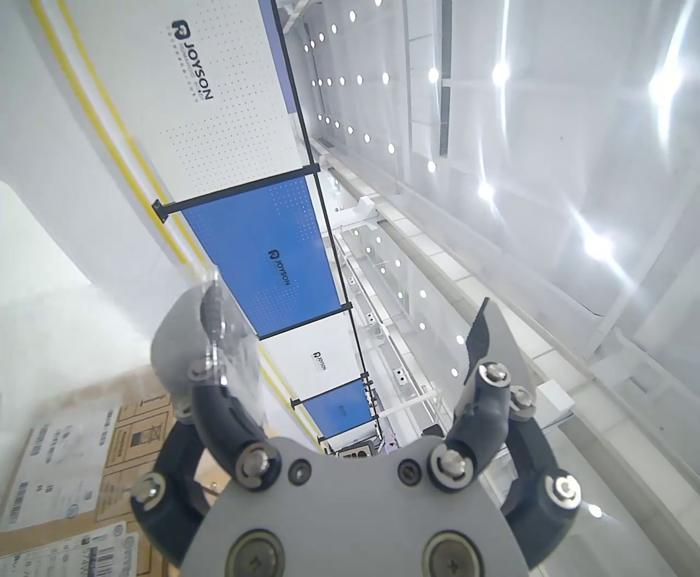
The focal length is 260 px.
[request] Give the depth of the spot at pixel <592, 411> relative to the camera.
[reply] About 194.6 inches from the camera.
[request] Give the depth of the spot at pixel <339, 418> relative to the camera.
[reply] About 159.8 inches from the camera.
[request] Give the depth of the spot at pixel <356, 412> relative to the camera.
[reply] About 161.4 inches from the camera.
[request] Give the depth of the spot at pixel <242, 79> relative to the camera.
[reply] About 59.8 inches from the camera.
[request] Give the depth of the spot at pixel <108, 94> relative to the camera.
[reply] About 55.3 inches from the camera.
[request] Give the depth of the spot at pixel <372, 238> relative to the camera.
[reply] About 374.3 inches from the camera.
